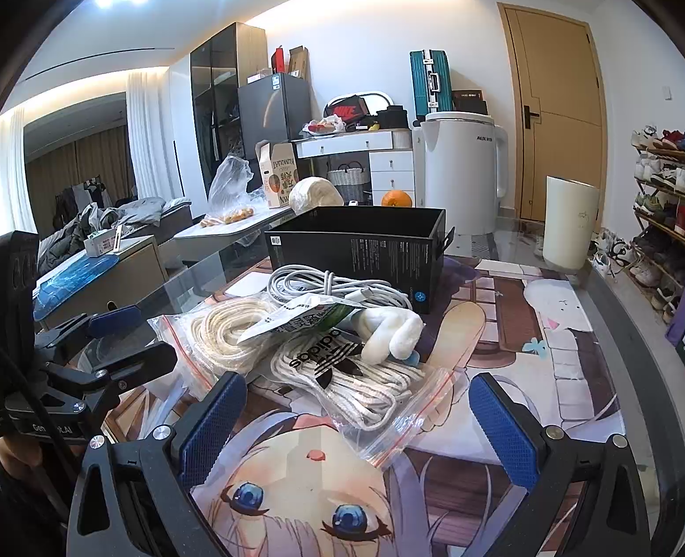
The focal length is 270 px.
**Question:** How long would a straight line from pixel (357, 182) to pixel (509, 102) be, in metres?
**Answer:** Roughly 1.54 m.

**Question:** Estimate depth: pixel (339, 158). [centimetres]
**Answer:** I'd say 237 cm.

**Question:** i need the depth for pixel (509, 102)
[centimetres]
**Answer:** Depth: 160 cm.

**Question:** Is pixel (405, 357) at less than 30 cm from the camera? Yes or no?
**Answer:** yes

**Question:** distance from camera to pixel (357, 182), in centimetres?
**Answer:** 214 cm, roughly.

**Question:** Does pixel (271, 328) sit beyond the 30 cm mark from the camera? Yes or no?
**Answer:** no

